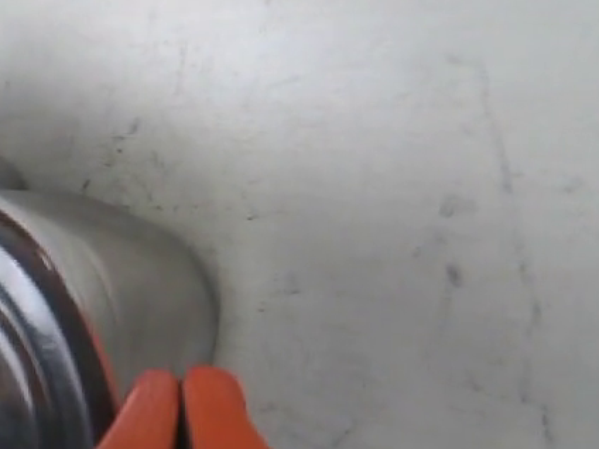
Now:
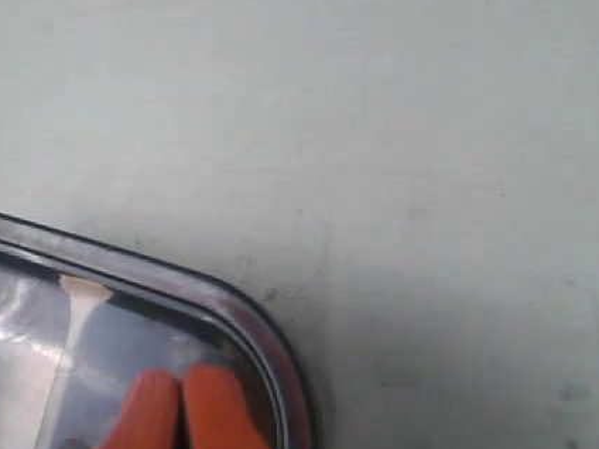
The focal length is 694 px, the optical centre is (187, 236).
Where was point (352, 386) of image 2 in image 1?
[221, 222]
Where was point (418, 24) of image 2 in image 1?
out of view
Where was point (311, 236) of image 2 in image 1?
[167, 45]
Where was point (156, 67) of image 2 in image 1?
out of view
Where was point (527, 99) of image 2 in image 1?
out of view
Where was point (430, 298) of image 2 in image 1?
[294, 105]
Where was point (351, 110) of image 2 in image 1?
out of view
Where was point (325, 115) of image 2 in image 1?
out of view
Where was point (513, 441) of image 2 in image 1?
[389, 271]
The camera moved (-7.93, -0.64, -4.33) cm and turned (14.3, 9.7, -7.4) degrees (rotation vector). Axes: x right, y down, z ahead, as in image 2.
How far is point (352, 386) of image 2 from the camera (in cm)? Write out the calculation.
In image 1: (221, 222)
Lens distortion: small
Without the rotation = (221, 222) rotated by (-14.3, -9.7, 7.4) degrees = (92, 395)
Parallax in x = 92 − 352 = -260 px
Pixels from centre = 92 − 187 = -95 px
Depth = (focal length × move right − pixels from centre × move ahead) / parallax = (694 × (-7.93) − (-95) × (-4.33)) / (-260) = (-5503.42 − 411.35) / (-260) = -5914.77 / (-260) = 22.7 cm
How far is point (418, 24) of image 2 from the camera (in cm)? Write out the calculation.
In image 1: out of view, so can't triangulate
Depth ≈ 24.0 cm
